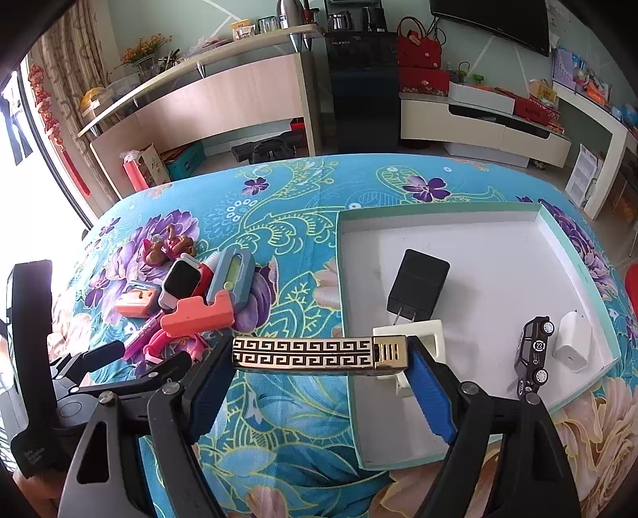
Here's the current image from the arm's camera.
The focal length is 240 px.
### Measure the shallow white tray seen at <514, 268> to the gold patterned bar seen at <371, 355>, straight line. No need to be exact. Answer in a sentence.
The distance from the shallow white tray seen at <514, 268> to the gold patterned bar seen at <371, 355> is 9 inches.

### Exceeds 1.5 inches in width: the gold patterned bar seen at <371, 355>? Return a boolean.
false

